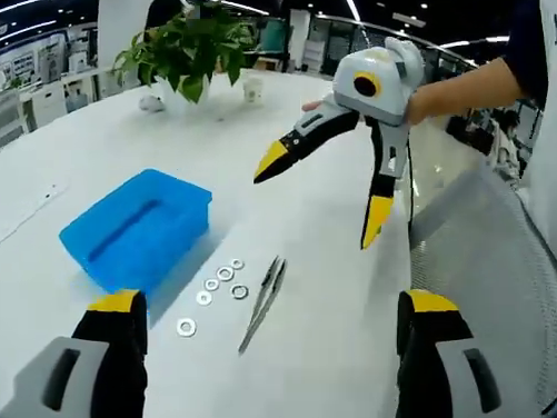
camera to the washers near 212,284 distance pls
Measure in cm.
Approximately 23.9 cm.
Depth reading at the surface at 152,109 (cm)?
Approximately 63.1 cm.
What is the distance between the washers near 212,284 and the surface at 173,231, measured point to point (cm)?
Approximately 7.0 cm.
